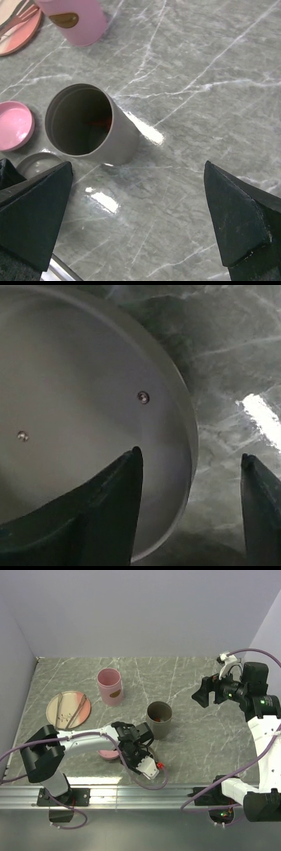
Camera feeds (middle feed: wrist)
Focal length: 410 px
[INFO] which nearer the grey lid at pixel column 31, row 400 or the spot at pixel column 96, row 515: The spot at pixel column 96, row 515
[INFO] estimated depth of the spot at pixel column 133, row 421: 18 cm
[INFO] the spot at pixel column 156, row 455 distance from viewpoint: 18 cm
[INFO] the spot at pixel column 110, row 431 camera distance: 19 cm
